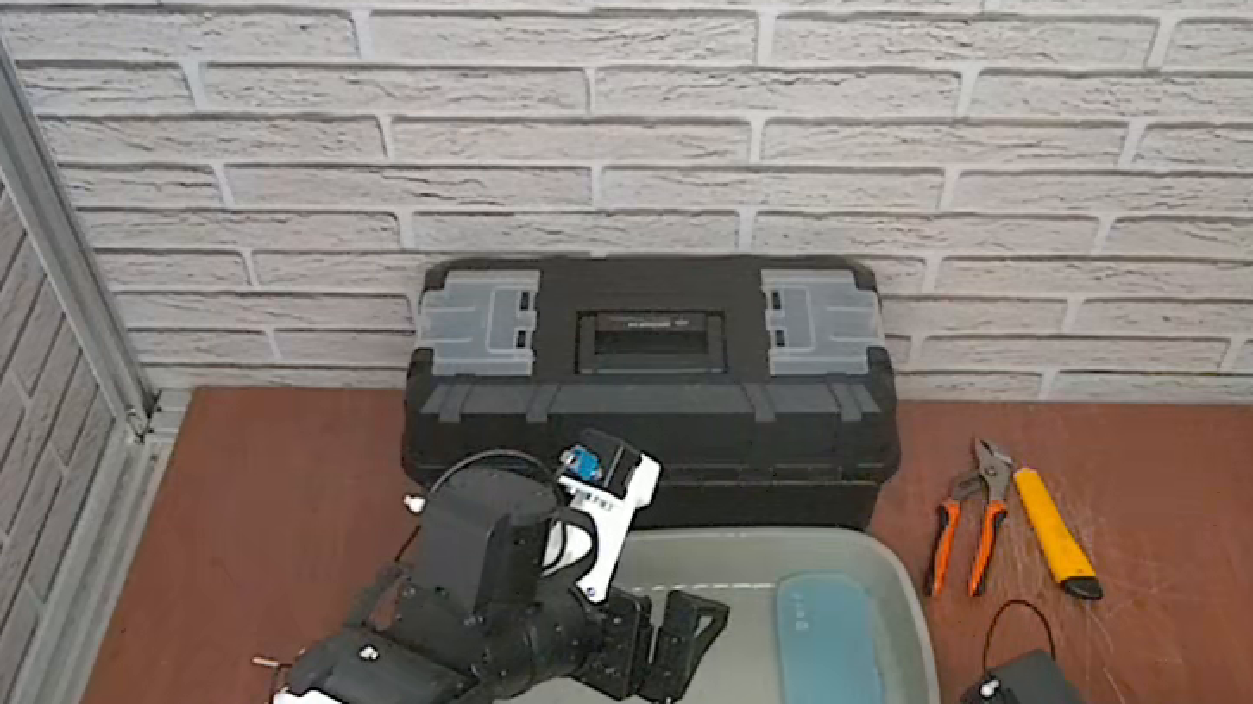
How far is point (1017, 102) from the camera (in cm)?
102.0
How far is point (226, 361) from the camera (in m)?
1.240
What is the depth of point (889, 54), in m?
0.987
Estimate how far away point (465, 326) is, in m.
1.044
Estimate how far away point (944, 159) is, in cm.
106.7
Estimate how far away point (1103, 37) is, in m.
0.975
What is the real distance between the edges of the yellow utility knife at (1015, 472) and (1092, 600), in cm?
14.0
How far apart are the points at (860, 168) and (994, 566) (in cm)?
36.7
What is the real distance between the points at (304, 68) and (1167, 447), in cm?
85.4
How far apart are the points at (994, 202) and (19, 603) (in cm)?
91.0
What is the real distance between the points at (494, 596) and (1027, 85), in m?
0.663
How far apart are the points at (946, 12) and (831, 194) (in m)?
0.181
